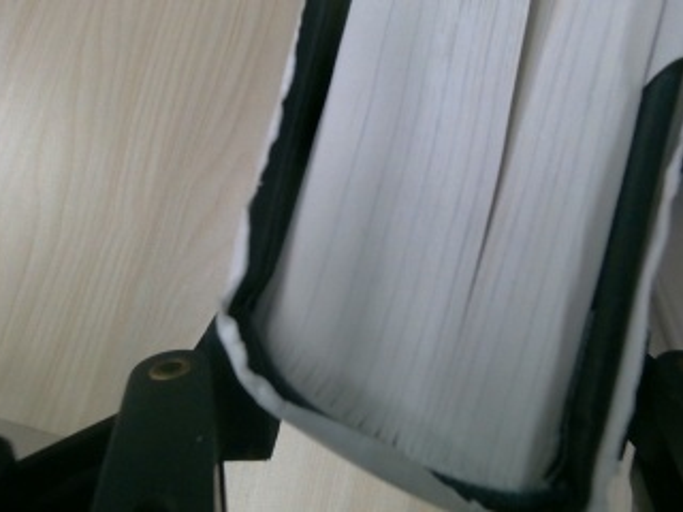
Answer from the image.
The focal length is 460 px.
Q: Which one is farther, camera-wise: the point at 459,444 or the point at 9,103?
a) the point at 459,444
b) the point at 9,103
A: b
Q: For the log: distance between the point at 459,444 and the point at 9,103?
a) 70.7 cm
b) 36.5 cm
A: b
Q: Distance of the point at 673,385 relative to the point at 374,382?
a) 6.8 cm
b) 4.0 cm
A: b
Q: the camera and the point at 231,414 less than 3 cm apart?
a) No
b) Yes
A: a
